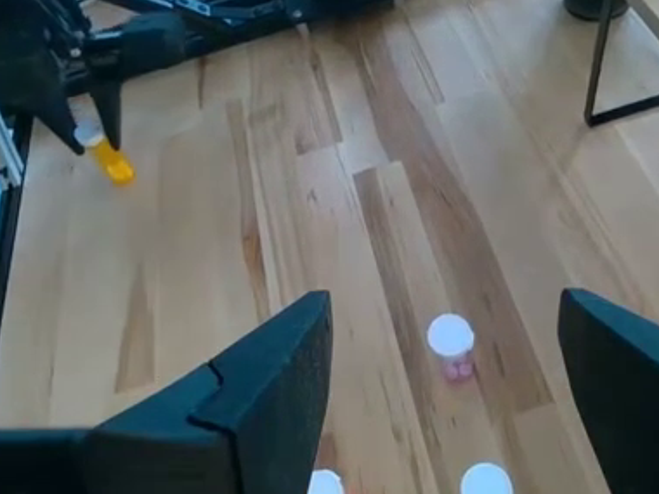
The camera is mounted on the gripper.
hand-frame displacement to the white cap located at [484, 484]:
Right by 32 mm, then down by 176 mm, then forward by 126 mm
